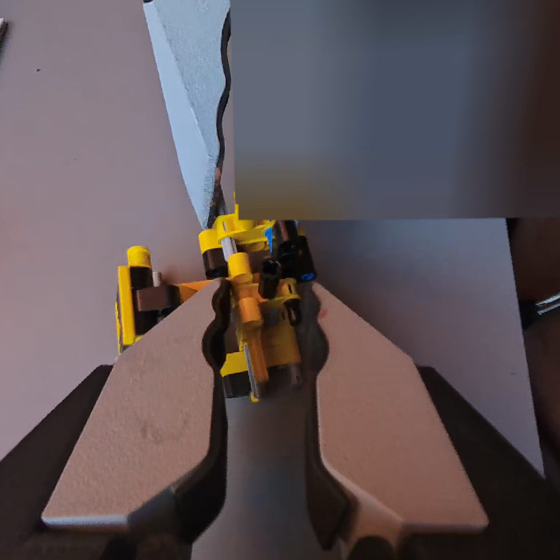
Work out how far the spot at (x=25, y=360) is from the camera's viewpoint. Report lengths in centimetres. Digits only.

15

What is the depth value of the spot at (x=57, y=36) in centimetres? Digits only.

24

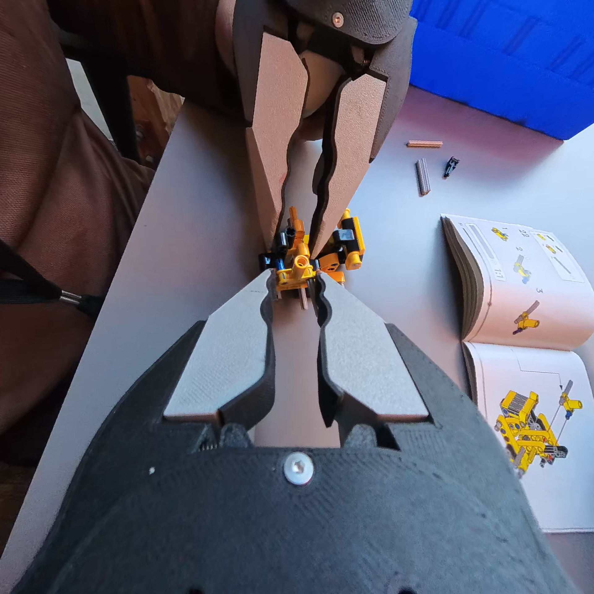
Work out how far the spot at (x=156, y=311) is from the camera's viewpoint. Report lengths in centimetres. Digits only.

17

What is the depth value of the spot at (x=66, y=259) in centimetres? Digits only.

20

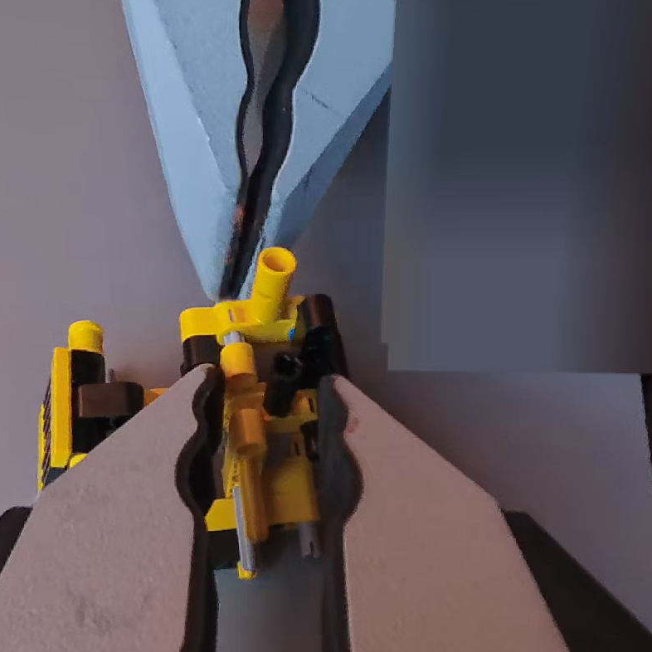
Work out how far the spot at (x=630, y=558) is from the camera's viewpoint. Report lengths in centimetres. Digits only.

18

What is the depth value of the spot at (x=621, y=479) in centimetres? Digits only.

19

